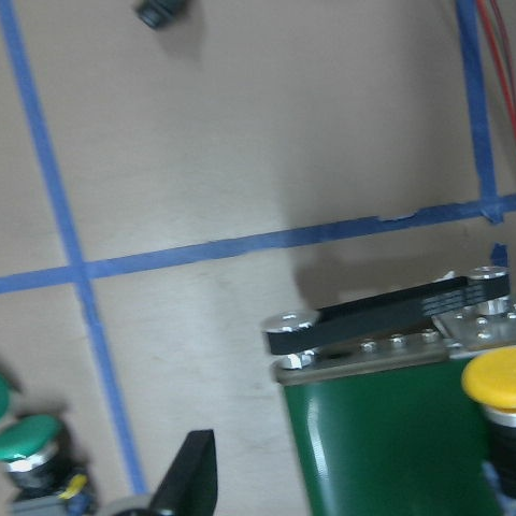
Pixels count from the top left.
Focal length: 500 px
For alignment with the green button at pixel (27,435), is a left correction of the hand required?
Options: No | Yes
Yes
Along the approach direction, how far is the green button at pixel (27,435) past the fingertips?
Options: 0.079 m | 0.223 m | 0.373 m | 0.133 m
0.133 m
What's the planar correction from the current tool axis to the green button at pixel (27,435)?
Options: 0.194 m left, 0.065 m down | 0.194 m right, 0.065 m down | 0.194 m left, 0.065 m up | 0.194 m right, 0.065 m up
0.194 m left, 0.065 m down
